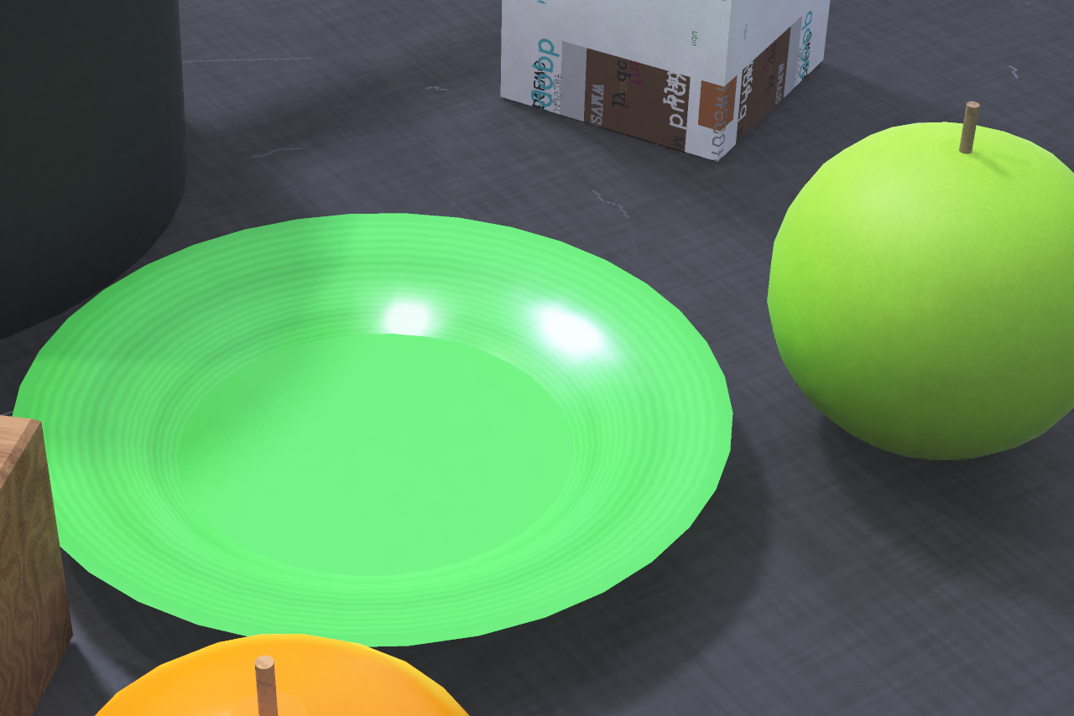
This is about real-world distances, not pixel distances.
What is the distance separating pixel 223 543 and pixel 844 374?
4.87 inches

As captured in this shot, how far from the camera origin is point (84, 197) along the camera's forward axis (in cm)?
45.1

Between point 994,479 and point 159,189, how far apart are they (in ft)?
0.668

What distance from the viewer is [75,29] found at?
16.87 inches

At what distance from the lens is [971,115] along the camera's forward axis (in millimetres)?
391

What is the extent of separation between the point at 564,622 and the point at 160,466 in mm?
88

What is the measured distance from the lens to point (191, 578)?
1.210ft

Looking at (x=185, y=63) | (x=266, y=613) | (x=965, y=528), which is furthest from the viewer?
(x=185, y=63)

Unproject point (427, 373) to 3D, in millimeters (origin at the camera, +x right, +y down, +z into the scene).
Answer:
(-23, 3, 437)

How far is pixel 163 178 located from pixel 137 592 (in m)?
0.148

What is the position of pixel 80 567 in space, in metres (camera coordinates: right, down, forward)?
(-0.087, 0.040, 0.390)

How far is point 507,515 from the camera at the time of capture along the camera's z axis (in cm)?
39.9

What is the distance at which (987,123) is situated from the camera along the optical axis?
0.542 meters

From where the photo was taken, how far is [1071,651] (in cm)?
37.7

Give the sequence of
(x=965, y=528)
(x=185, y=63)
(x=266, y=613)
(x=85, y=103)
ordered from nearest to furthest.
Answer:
(x=266, y=613)
(x=965, y=528)
(x=85, y=103)
(x=185, y=63)

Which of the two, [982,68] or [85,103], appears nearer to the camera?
[85,103]

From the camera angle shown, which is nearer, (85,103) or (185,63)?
(85,103)

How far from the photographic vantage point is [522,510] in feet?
1.314

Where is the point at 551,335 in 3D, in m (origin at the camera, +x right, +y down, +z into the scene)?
(0.003, -0.005, 0.441)

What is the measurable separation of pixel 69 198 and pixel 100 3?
0.044m

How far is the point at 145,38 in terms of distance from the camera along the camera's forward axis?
17.94 inches

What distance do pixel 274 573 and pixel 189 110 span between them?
19.7 centimetres
